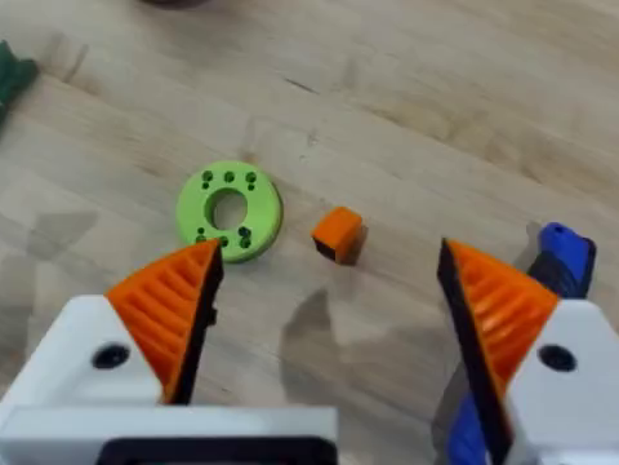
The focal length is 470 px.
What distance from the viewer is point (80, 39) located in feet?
1.568

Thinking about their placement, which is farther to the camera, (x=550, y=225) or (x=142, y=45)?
(x=142, y=45)

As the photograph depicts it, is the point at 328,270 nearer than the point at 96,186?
Yes

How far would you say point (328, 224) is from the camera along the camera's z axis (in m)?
0.360

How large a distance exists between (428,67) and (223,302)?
287 millimetres

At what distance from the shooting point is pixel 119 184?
444mm

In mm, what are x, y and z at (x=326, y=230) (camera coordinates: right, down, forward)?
(13, -1, 355)

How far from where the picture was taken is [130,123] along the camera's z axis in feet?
1.492

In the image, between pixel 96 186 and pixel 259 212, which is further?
pixel 96 186

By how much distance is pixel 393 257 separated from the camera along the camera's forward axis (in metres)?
0.408

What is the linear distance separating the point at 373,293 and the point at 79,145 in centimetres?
31.0

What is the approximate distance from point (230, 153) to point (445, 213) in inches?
8.01

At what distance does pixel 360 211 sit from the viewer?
1.373ft

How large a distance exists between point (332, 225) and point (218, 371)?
0.161m

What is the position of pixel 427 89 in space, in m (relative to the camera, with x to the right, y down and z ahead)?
(0.110, -0.133, 0.435)

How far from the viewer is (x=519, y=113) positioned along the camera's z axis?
0.423m

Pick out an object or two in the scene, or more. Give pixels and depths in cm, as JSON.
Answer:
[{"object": "green disc", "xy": [230, 211], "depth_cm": 42.8}]

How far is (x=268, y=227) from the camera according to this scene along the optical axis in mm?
402
